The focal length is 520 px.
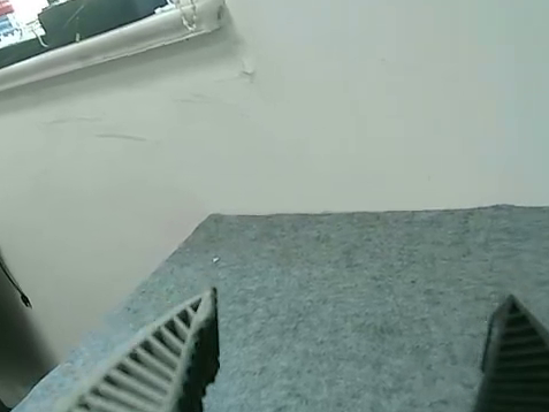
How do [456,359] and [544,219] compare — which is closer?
[456,359]

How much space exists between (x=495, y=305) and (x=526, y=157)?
164 mm

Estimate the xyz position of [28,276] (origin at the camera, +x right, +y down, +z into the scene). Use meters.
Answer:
(-0.499, 0.144, 1.053)

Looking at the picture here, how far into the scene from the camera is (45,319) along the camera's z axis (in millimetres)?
1115

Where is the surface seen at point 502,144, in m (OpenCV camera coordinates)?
(0.216, -0.058, 0.495)

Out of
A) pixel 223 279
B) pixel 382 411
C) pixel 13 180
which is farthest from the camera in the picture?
pixel 13 180

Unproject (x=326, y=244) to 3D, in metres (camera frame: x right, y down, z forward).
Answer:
(0.056, 0.042, 0.564)

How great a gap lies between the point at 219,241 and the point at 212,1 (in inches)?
10.87

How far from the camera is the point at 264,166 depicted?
25.02 inches

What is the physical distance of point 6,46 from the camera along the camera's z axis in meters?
0.775

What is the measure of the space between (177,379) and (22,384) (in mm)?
1430

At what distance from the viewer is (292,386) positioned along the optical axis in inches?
15.56

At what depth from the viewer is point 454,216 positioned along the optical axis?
0.536 metres

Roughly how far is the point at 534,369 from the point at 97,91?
27.28 inches

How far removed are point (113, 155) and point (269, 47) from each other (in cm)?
31.7

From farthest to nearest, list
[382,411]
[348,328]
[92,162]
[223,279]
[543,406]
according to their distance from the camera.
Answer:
[92,162]
[223,279]
[348,328]
[382,411]
[543,406]

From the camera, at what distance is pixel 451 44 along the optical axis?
47.0 centimetres

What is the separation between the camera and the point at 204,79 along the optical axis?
61.0cm

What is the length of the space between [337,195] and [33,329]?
88.1 cm

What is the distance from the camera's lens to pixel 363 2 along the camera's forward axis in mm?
485

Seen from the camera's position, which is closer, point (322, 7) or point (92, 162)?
point (322, 7)

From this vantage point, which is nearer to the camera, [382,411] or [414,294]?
[382,411]

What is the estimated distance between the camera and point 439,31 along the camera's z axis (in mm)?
469
